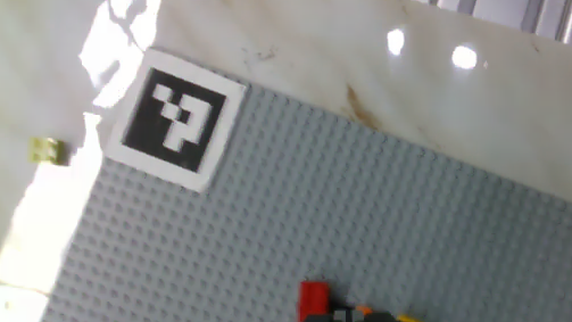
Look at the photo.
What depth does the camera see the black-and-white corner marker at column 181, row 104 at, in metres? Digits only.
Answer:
0.313
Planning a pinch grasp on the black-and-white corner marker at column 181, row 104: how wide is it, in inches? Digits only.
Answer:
2.7
